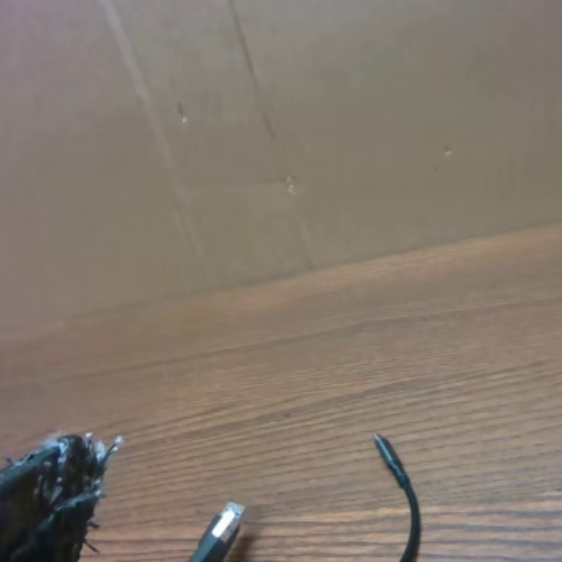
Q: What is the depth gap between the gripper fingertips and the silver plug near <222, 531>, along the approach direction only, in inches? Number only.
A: 5.2
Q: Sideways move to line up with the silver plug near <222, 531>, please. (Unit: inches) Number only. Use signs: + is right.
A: -3.0
